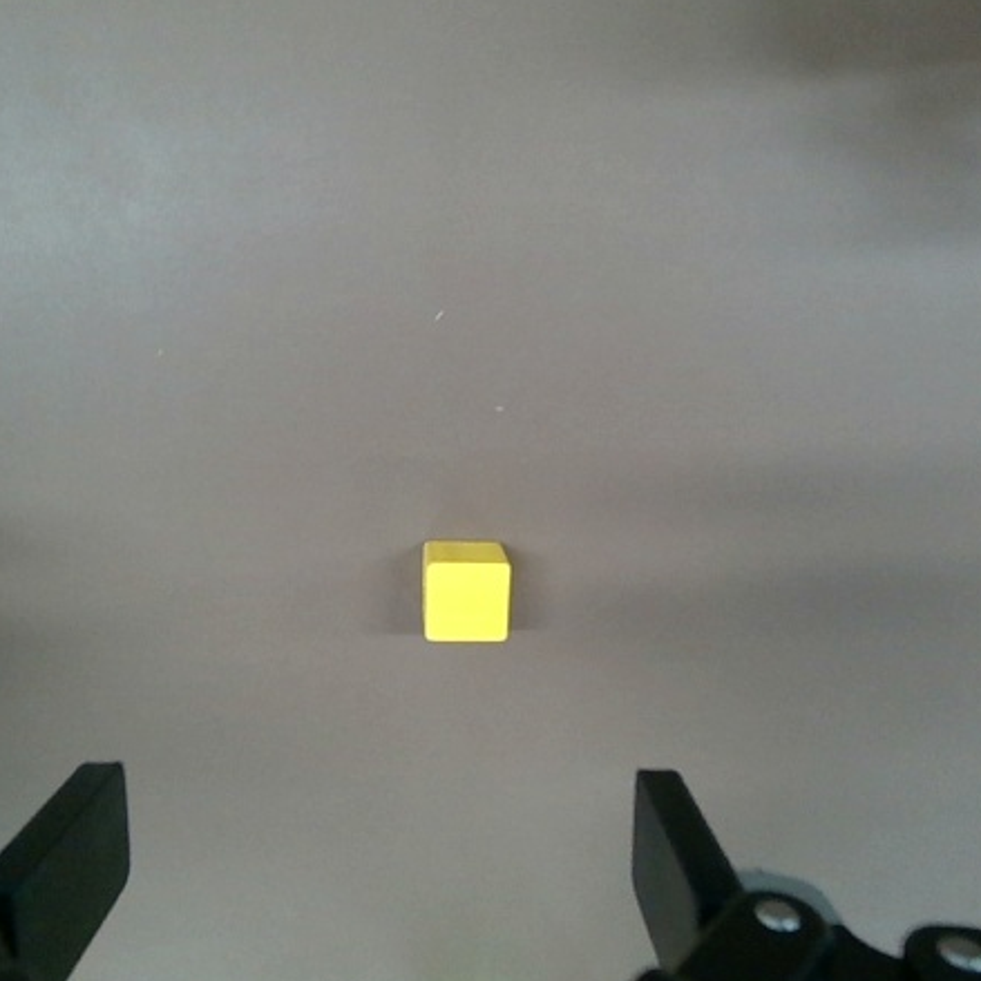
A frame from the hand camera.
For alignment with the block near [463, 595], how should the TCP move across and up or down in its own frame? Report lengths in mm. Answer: right 25 mm, down 51 mm
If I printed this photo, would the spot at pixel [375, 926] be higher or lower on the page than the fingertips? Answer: lower
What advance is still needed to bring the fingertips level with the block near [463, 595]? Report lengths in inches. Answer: around 13.7 in
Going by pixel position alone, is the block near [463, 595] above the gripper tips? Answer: yes
